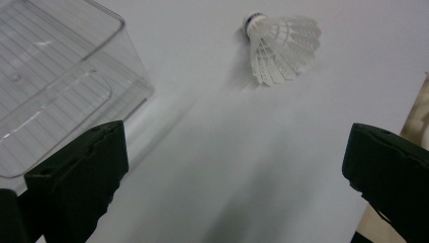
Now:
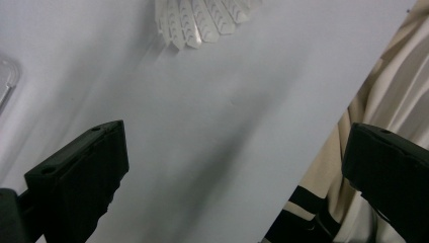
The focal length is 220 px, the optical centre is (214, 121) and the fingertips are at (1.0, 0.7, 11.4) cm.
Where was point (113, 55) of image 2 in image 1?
[213, 86]
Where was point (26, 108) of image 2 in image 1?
[148, 113]
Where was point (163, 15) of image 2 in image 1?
[252, 59]
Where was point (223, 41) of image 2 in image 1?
[287, 83]
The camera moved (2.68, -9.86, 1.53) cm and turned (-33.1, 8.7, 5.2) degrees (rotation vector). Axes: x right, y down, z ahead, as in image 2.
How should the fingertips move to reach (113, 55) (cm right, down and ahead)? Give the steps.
Match in image 1: (213, 86)
Lens distortion: small
Without the rotation = (213, 86) rotated by (33.1, -8.7, -5.2) degrees = (161, -78)
Shift in y = -78 − 55 = -133 px
Pixels from centre = -78 − 121 = -199 px
Depth = (focal length × move down − pixels from centre × move ahead) ÷ shift = (220 × (-9.86) − (-199) × 1.53) ÷ (-133) = (-2169.2 − (-304.47)) ÷ (-133) = -1864.73 ÷ (-133) = 14.0 cm
Right of the camera = (x − centre x) × depth ÷ focal length = (113 − 214) × 14.0 ÷ 220 = -6.4 cm
Down from the camera = (y − centre y) × depth ÷ focal length = (55 − 121) × 14.0 ÷ 220 = -4.2 cm
Offset = (right, down, depth) − fingertips = (-6.4, -4.2, 14.0) − (1.0, 0.7, 11.4) = (-7.4, -4.9, 2.6) cm
Would the fingertips close on that exact spot? no
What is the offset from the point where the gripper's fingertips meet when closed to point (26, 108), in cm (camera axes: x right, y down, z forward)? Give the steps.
Match in image 1: (148, 113)
Lens distortion: small
Without the rotation = (148, 113) rotated by (33.1, -8.7, -5.2) degrees = (81, -30)
Shift in y = -30 − 108 = -138 px
Pixels from centre = -30 − 121 = -151 px
Depth = (focal length × move down − pixels from centre × move ahead) ÷ shift = (220 × (-9.86) − (-151) × 1.53) ÷ (-138) = (-2169.2 − (-231.03)) ÷ (-138) = -1938.17 ÷ (-138) = 14.0 cm
Right of the camera ≈ -12.1 cm
Down from the camera ≈ -0.8 cm
Offset = (right, down, depth) − fingertips = (-12.1, -0.8, 14.0) − (1.0, 0.7, 11.4) = (-13.1, -1.5, 2.6) cm
Would the fingertips close on that exact spot? no
